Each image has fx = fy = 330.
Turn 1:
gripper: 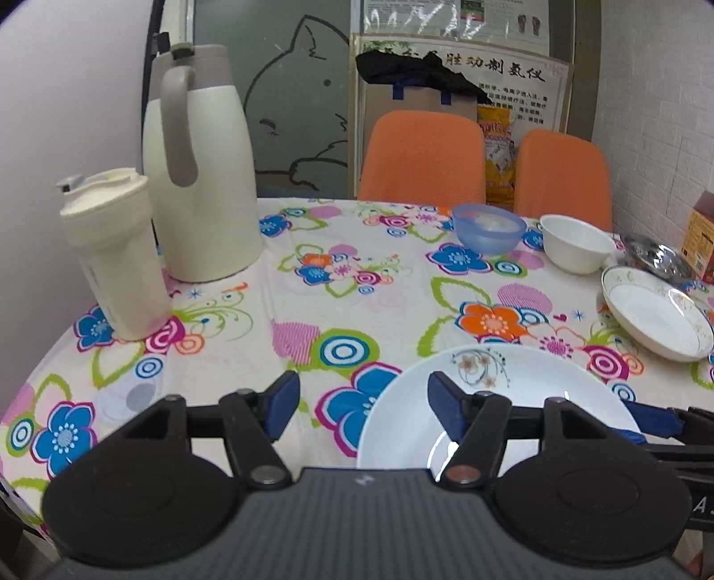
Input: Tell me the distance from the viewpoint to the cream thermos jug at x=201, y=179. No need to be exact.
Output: Approx. 28 cm.
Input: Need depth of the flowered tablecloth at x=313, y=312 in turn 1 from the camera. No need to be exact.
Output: Approx. 30 cm.
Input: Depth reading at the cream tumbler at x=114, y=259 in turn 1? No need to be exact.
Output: Approx. 21 cm.
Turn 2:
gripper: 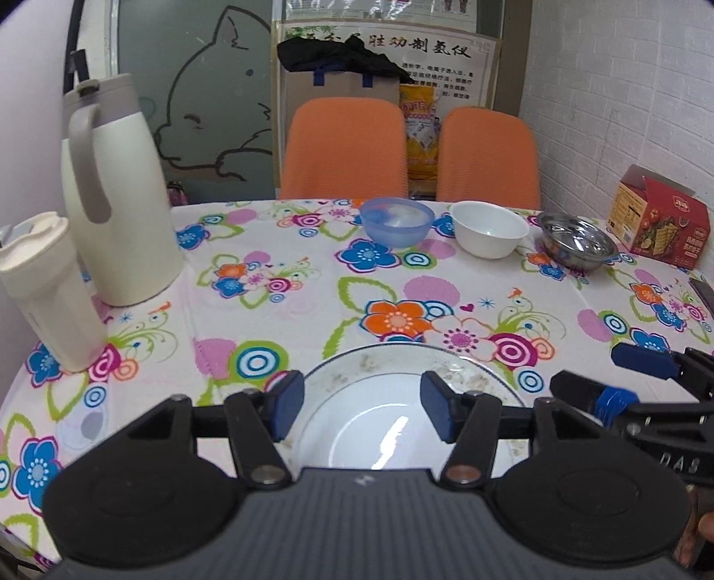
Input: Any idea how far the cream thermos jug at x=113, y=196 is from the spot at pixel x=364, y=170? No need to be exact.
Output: Approx. 75 cm.
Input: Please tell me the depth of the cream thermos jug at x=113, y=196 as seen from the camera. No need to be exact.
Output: Approx. 24 cm.
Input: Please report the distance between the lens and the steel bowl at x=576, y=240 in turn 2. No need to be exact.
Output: Approx. 46 cm.
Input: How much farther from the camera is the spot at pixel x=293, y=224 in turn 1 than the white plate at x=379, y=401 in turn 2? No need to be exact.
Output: 24 cm.
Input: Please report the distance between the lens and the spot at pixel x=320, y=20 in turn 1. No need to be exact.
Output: Approx. 105 cm.
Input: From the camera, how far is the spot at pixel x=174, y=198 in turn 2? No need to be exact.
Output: Approx. 125 cm.
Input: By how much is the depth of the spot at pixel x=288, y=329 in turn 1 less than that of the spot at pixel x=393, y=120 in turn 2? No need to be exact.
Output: 57 cm.
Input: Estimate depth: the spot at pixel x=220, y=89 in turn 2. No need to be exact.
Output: Approx. 115 cm.
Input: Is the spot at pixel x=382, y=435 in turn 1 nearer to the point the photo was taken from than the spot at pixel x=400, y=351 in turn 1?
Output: Yep.
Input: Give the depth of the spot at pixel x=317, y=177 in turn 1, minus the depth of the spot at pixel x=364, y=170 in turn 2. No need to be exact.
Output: 59 cm.
